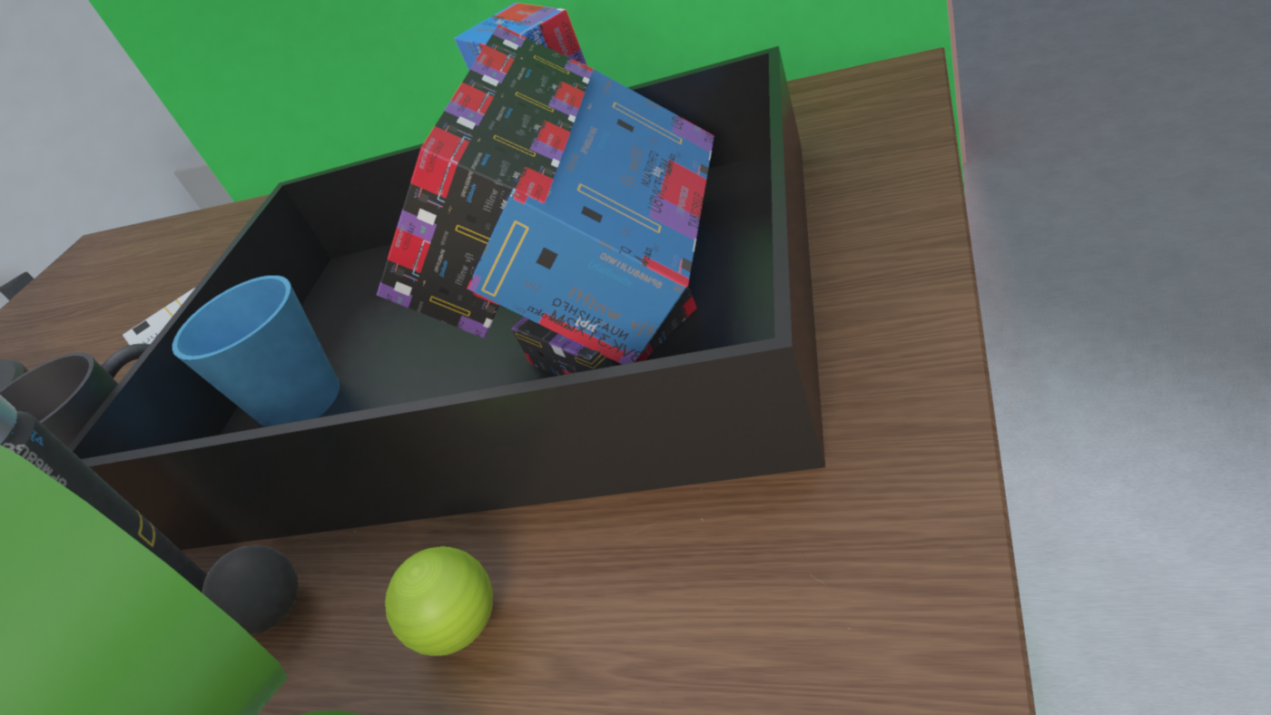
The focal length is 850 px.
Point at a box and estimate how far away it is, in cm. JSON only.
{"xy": [480, 173], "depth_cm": 40.3}
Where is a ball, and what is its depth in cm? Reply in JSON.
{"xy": [253, 587], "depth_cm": 39.8}
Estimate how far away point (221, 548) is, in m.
0.482
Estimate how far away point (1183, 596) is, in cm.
114.0
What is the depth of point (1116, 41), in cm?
222.4
